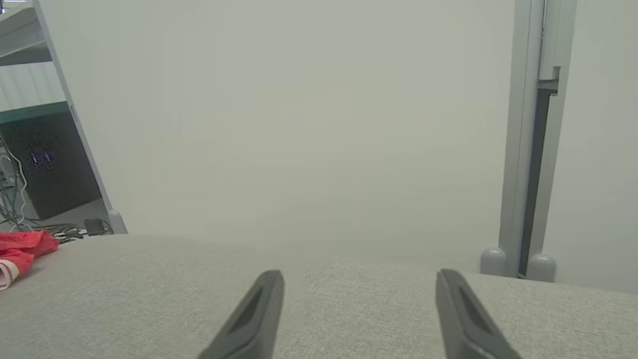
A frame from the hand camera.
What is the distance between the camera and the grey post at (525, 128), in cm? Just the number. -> 50.7
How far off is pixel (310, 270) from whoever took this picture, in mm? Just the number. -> 324
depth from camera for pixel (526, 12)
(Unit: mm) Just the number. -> 477
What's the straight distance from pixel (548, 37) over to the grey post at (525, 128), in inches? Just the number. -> 4.4
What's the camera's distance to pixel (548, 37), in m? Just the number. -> 0.470
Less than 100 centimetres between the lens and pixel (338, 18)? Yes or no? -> yes
